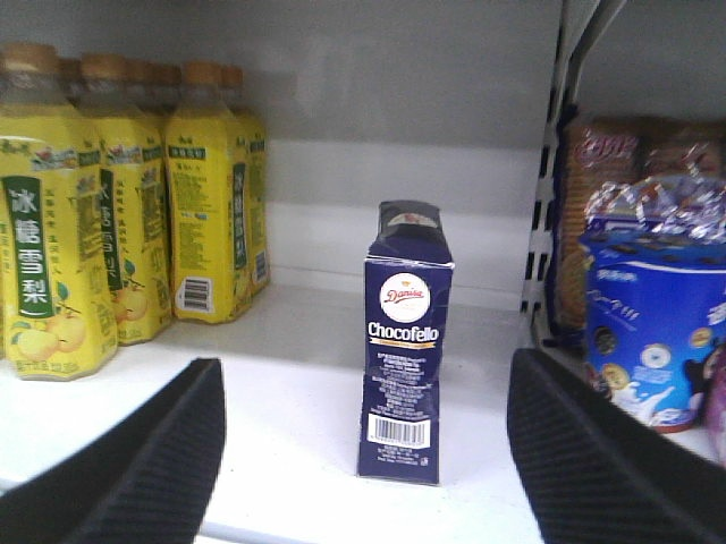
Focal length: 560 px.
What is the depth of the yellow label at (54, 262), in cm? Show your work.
Physical size ~ 17.6 cm
Endpoints: (43, 108), (64, 379)
Size in the image = sqrt((64 - 43)**2 + (379 - 108)**2) = 272 px
Depth = focal length * physical size / size in the image = 560 * 17.6 / 272 = 36.2 cm
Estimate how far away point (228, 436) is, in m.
0.33
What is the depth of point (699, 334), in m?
0.31
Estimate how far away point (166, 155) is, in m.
0.45
